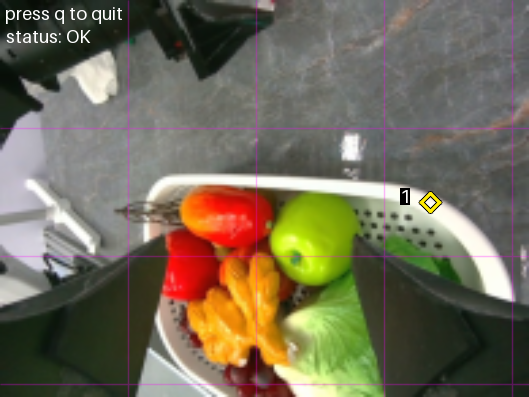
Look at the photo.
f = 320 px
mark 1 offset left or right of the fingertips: Right by 10 cm
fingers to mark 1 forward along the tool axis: 4 cm
